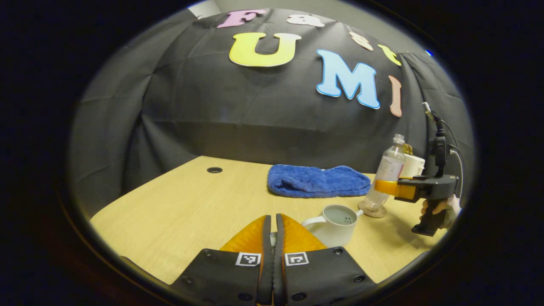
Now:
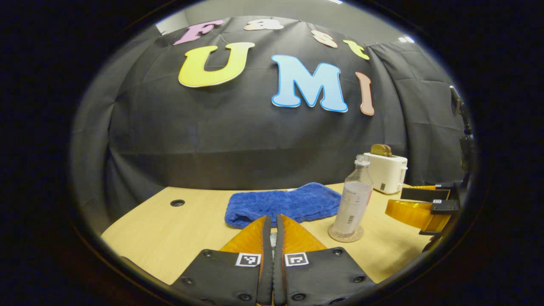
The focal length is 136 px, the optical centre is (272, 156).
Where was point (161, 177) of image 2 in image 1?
[195, 146]
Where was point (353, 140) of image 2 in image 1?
[381, 136]
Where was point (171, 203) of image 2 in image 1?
[208, 170]
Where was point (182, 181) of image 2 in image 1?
[219, 151]
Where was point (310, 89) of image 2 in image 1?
[350, 84]
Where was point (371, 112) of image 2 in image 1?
[399, 114]
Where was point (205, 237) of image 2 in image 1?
[249, 202]
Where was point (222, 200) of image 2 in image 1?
[262, 170]
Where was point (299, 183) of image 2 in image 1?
[331, 165]
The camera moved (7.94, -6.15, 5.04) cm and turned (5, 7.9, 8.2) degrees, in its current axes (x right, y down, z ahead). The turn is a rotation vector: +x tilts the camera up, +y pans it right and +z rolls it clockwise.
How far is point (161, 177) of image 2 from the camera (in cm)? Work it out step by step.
Match in image 1: (195, 146)
Lens distortion: too large to triangulate
Depth by eye ≈ 47.2 cm
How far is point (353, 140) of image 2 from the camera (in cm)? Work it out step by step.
Match in image 1: (381, 136)
Lens distortion: too large to triangulate
Depth by eye ≈ 59.8 cm
